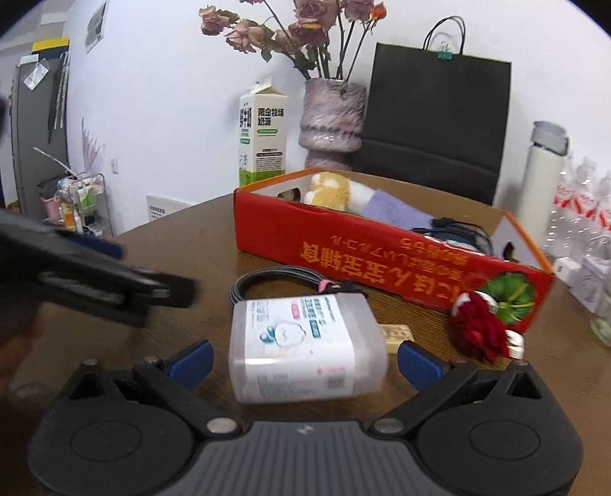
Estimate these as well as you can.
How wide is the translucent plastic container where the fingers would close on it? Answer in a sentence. A grasp on the translucent plastic container requires a jaw opening of about 8.4 cm.
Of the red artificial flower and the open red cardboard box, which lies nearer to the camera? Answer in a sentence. The red artificial flower and the open red cardboard box differ in depth, and the closer of them is the red artificial flower.
